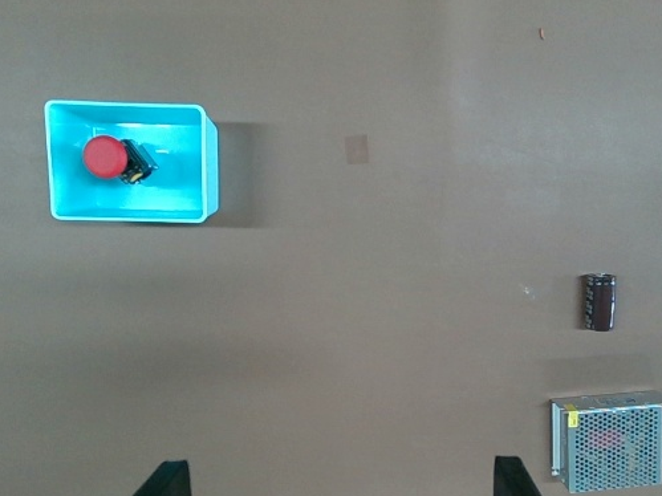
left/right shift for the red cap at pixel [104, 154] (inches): 9 left
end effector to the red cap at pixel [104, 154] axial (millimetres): 313
